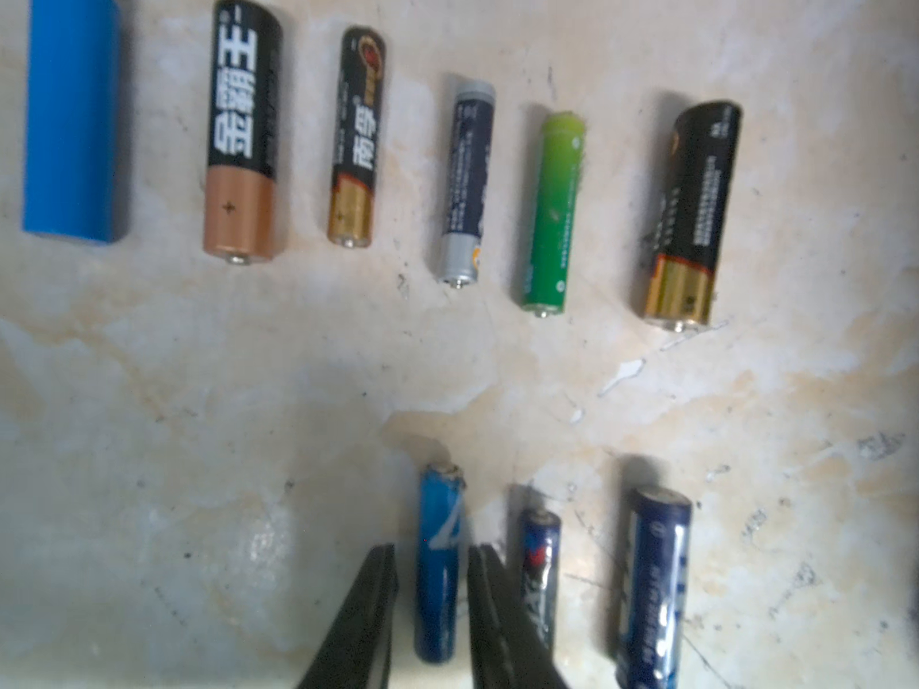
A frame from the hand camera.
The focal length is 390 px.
Input: How far from the tips of my gripper is the thin blue battery near (74, 27)? (Unit: centimetres) Answer in JSON.
Output: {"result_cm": 13.2}
Input: Which way is the small dark battery near (706, 127) from the fingertips, left or right, and how far? (Unit: centimetres) Answer in JSON. Positive means left.
Output: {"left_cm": -6.0}
Input: How far away along the pointing direction is the small dark battery near (706, 127) from the gripper fingertips? (Unit: centimetres) Answer in JSON.
Output: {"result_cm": 3.7}
